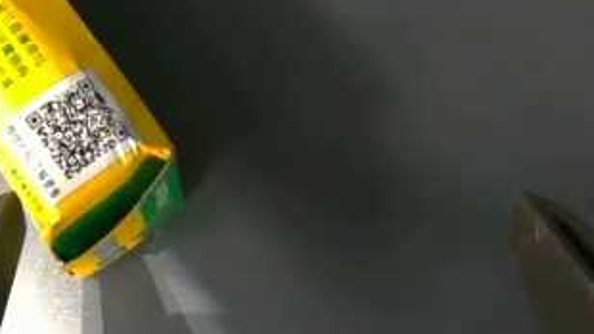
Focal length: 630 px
distance camera the green-and-yellow box at x=16, y=73
Answer:
Roughly 124 mm.
distance camera the shelf at x=370, y=121
Answer:
Roughly 179 mm.
distance camera the point at x=479, y=256
Answer:
Roughly 174 mm.
distance camera the point at x=127, y=200
Answer:
Roughly 130 mm.
